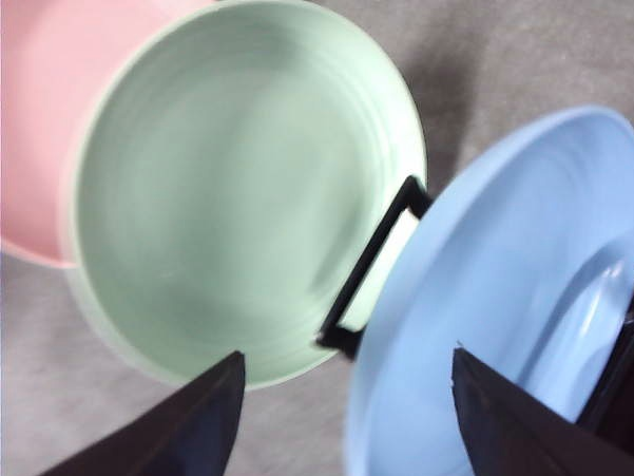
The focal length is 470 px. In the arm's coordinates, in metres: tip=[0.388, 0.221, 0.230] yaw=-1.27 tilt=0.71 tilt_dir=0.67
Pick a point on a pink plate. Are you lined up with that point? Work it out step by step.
Pink plate: pixel (64, 46)
Going straight down, the gripper lands at: (368, 368)
Error right in the picture: about -0.218 m
Error up in the picture: about 0.207 m
Picture right, in the arm's axes = (cos(yaw), sin(yaw)) = (cos(-1.27), sin(-1.27)) = (0.296, -0.955)
Picture up, in the arm's axes = (-sin(yaw), cos(yaw)) = (0.955, 0.296)
Move = error right * picture right + error up * picture up = -0.218 * (0.296, -0.955) + 0.207 * (0.955, 0.296) = (0.133, 0.269) m
Goal = tip + move = (0.388, 0.221) + (0.133, 0.269) = (0.521, 0.490) m
Length of the move = sqrt(0.133^2 + 0.269^2) = 0.300 m
Lined up (within 0.02 m)? 0.300 >= 0.02, so no
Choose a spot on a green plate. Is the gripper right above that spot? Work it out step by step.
Green plate: pixel (251, 145)
Going straight down, the gripper lands at: (368, 368)
Error right in the picture: about -0.078 m
Error up in the picture: about 0.116 m
Picture right, in the arm's axes = (cos(yaw), sin(yaw)) = (cos(-1.27), sin(-1.27)) = (0.296, -0.955)
Picture up, in the arm's axes = (-sin(yaw), cos(yaw)) = (0.955, 0.296)
Move = error right * picture right + error up * picture up = -0.078 * (0.296, -0.955) + 0.116 * (0.955, 0.296) = (0.088, 0.109) m
Goal = tip + move = (0.388, 0.221) + (0.088, 0.109) = (0.476, 0.330) m
Length of the move = sqrt(0.088^2 + 0.109^2) = 0.140 m
Lined up (within 0.02 m)? 0.140 >= 0.02, so no
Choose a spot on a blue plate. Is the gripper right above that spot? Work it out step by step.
Blue plate: pixel (517, 269)
Going straight down, the gripper lands at: (368, 368)
Error right in the picture: about 0.050 m
Error up in the picture: about 0.049 m
Picture right, in the arm's axes = (cos(yaw), sin(yaw)) = (cos(-1.27), sin(-1.27)) = (0.296, -0.955)
Picture up, in the arm's axes = (-sin(yaw), cos(yaw)) = (0.955, 0.296)
Move = error right * picture right + error up * picture up = 0.050 * (0.296, -0.955) + 0.049 * (0.955, 0.296) = (0.062, -0.033) m
Goal = tip + move = (0.388, 0.221) + (0.062, -0.033) = (0.450, 0.188) m
Length of the move = sqrt(0.062^2 + (-0.033)^2) = 0.070 m
Lined up (within 0.02 m)? 0.070 >= 0.02, so no
